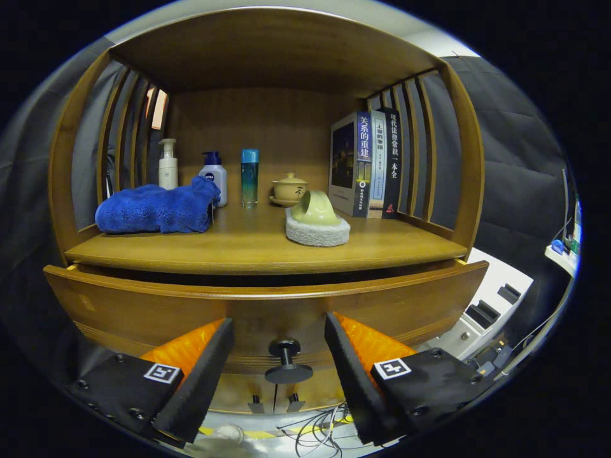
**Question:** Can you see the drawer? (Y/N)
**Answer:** Y

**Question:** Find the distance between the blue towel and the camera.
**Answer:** 8.2 in

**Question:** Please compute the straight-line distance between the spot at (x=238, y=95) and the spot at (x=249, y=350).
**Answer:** 23.6 in

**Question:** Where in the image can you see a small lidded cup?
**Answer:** (x=289, y=188)

